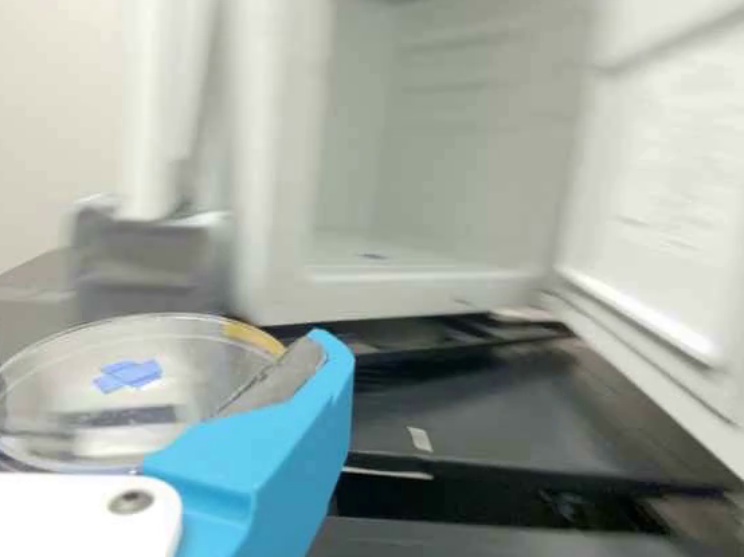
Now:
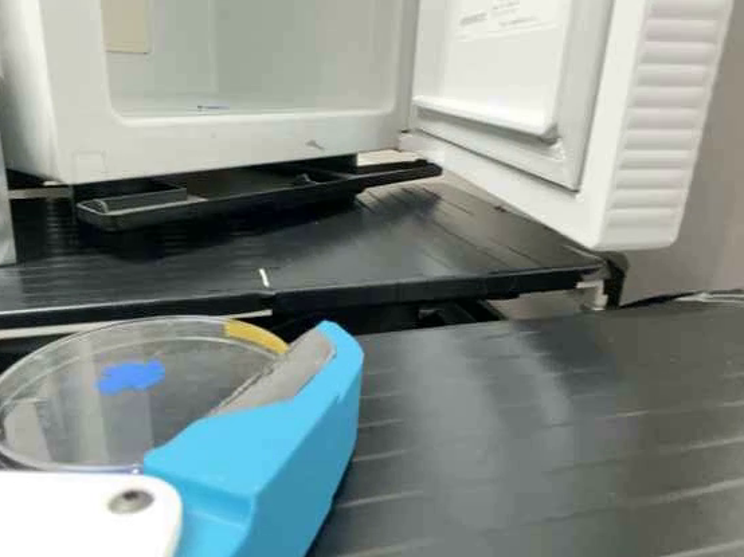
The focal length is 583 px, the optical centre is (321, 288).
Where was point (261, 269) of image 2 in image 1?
[410, 427]
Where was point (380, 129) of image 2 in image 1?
[523, 290]
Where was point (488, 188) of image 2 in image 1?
[639, 384]
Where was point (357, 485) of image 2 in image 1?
out of view
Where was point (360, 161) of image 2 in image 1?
[500, 314]
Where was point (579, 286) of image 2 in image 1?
[731, 500]
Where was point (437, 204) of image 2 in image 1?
[577, 372]
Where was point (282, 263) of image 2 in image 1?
[427, 423]
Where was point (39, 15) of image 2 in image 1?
[266, 197]
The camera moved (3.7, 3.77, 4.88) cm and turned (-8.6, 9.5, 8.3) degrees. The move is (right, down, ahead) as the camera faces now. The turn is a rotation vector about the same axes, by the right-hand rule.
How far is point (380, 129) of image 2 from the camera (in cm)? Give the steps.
Same point in image 1: (523, 290)
Lens distortion: small
Without the rotation = (523, 290) rotated by (8.6, -9.5, -8.3) degrees = (414, 182)
Disparity in y = 182 - 129 = 53 px
Pixels from centre = 182 - 288 = -106 px
Depth = (focal length × move down - pixels from centre × move ahead) / disparity = (583 × 3.77 - (-106) × 4.88) / 53 = (2197.91 - (-517.28)) / 53 = 2715.19 / 53 = 51.2 cm
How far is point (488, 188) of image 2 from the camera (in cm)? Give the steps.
Same point in image 1: (639, 384)
Lens distortion: small
Without the rotation = (639, 384) rotated by (8.6, -9.5, -8.3) degrees = (525, 256)
Disparity in y = 256 - 188 = 68 px
Pixels from centre = 256 - 288 = -32 px
Depth = (focal length × move down - pixels from centre × move ahead) / disparity = (583 × 3.77 - (-32) × 4.88) / 68 = (2197.91 - (-156.16)) / 68 = 2354.07 / 68 = 34.6 cm
